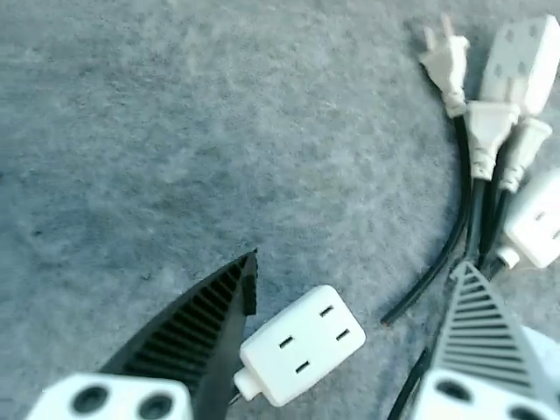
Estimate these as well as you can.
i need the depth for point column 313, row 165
21 centimetres
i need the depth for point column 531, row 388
7 centimetres
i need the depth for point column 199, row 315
10 centimetres
